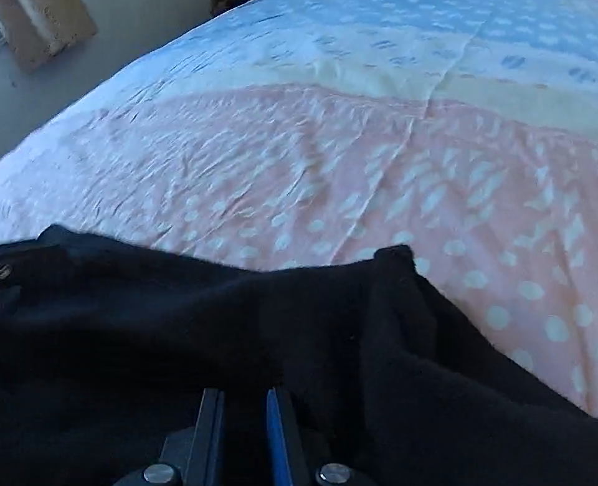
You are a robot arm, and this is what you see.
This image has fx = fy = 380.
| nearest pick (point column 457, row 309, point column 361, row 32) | point column 457, row 309 |
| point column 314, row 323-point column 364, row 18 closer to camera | point column 314, row 323 |
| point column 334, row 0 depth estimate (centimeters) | 72.7 |
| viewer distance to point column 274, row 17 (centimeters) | 70.6 |
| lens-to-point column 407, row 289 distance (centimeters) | 13.2 |
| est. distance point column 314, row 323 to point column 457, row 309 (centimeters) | 5.3 |
